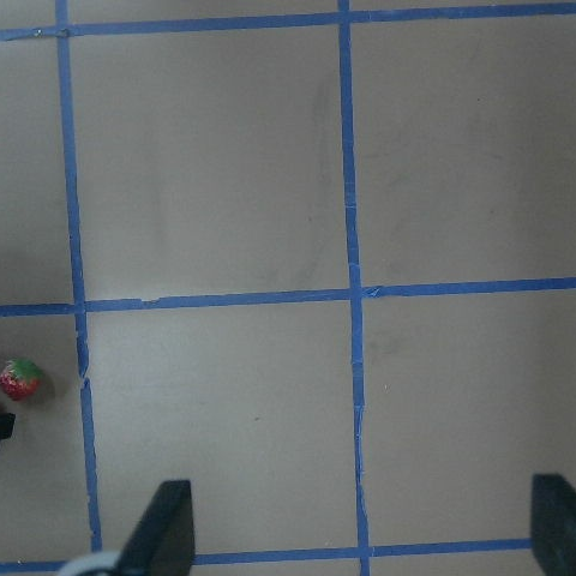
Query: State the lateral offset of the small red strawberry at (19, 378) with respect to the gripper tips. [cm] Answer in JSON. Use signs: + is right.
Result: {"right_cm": -26.4}
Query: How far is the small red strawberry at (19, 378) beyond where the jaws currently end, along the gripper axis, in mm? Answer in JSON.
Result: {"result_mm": 300}
